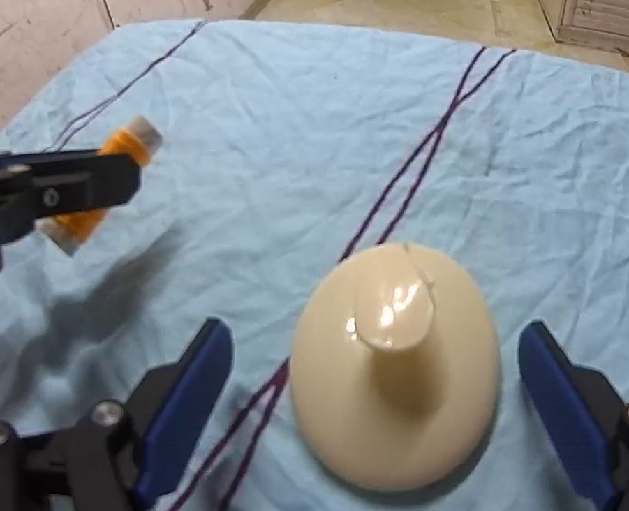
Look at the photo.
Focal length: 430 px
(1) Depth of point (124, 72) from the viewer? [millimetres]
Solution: Point (124, 72) sits about 264 millimetres away.
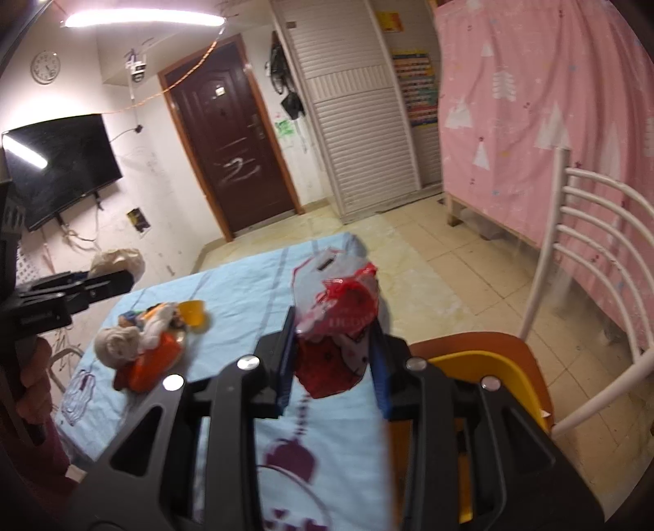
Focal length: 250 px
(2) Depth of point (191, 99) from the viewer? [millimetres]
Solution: Point (191, 99) sits about 1821 millimetres away.
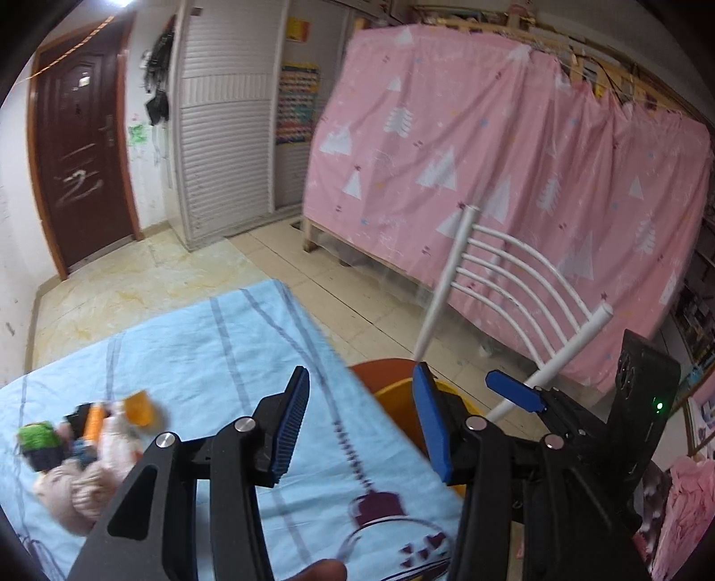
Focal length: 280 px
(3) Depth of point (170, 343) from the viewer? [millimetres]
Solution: Point (170, 343) sits about 270 millimetres away.
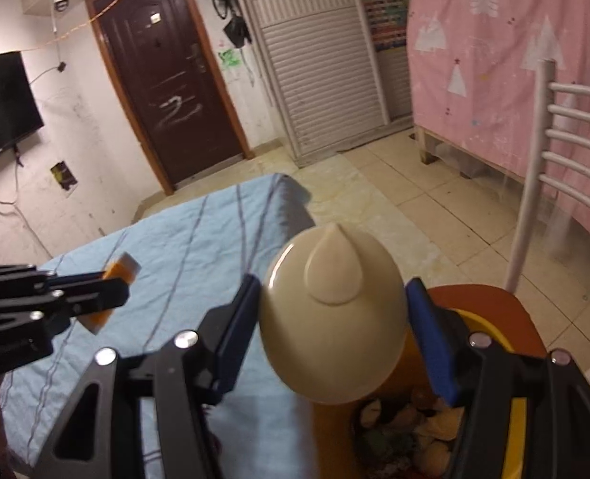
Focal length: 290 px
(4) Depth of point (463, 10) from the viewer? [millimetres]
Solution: Point (463, 10) sits about 788 millimetres away.
